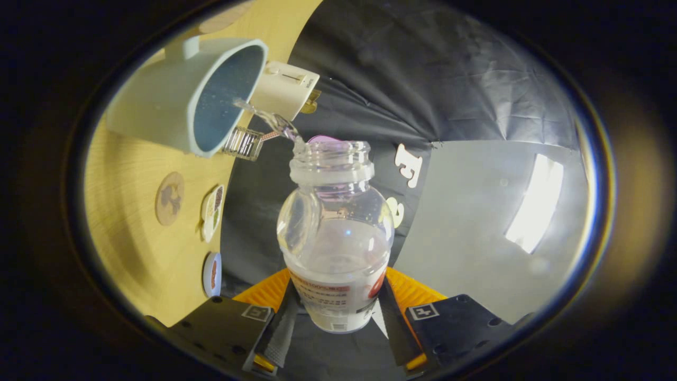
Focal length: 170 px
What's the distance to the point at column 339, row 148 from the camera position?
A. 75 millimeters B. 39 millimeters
A
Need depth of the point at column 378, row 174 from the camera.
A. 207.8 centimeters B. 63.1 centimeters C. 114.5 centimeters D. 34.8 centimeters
C
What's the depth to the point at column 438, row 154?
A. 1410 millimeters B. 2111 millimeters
A
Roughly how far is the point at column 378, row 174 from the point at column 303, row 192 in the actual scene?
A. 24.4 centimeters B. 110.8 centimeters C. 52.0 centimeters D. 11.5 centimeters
B
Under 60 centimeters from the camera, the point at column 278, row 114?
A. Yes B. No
A
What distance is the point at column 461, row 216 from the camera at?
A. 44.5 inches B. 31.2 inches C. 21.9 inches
A
